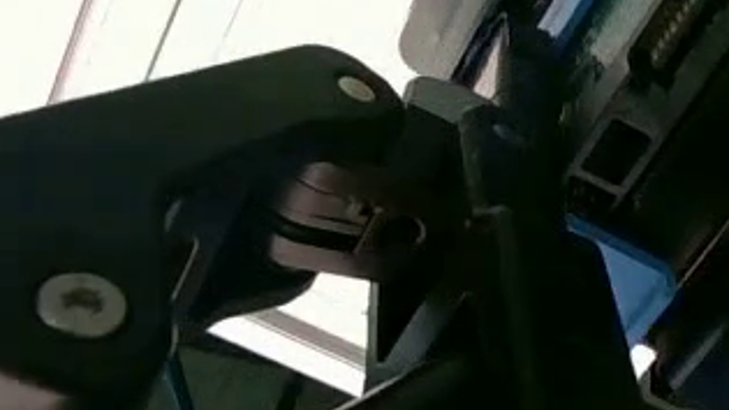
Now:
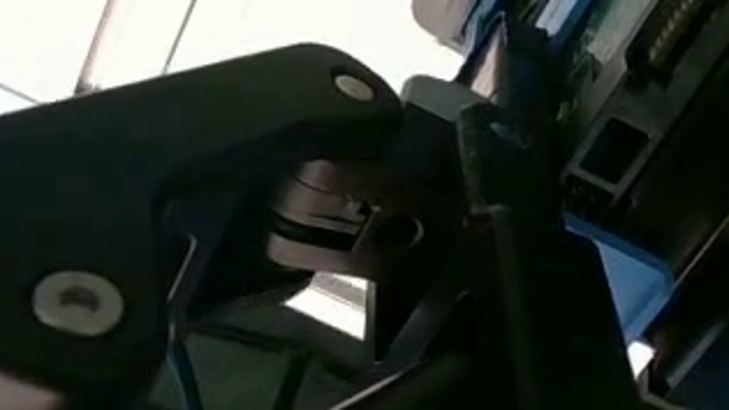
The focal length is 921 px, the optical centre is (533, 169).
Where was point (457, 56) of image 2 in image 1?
hidden
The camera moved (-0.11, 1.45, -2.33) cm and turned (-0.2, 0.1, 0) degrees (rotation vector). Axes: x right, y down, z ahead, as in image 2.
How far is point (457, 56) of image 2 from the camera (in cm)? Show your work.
Same point in image 1: hidden, so can't triangulate
Depth ≈ 30.5 cm
